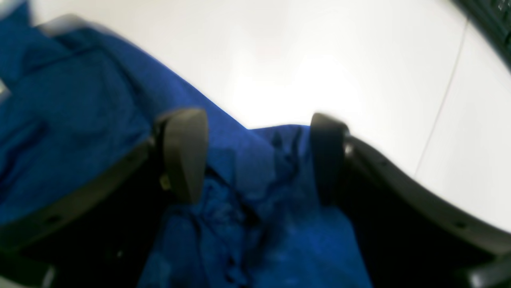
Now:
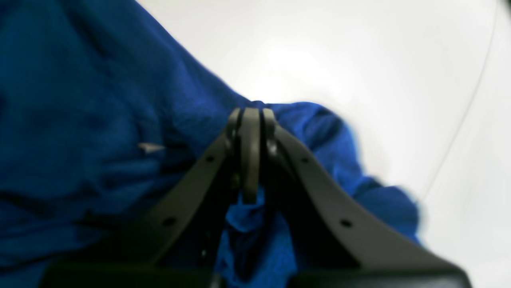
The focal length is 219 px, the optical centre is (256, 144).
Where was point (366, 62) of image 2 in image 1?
[352, 79]
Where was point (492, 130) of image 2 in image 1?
[479, 133]
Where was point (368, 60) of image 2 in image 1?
[354, 77]
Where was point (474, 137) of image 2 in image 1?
[462, 141]
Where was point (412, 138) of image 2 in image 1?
[401, 143]
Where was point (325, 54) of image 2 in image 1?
[315, 74]
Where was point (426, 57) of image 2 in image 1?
[406, 71]
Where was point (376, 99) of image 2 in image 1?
[364, 110]
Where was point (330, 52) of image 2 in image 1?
[320, 72]
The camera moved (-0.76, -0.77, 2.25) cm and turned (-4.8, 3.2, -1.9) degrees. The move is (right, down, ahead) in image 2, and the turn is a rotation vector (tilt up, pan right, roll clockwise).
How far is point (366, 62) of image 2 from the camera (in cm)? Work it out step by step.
In image 1: (352, 79)
Lens distortion: small
Without the rotation = (352, 79) rotated by (4.8, -3.2, 1.9) degrees = (343, 63)
Parallax in x = 343 - 366 = -23 px
Pixels from centre = 343 - 256 = 87 px
Depth = (focal length × move right - pixels from centre × move ahead) / parallax = (219 × (-0.76) - 87 × 2.25) / (-23) = (-166.44 - 195.75) / (-23) = -362.19 / (-23) = 15.7 cm
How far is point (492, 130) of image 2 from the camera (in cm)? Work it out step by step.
In image 1: (479, 133)
Lens distortion: too large to triangulate
Depth by eye ≈ 17.5 cm
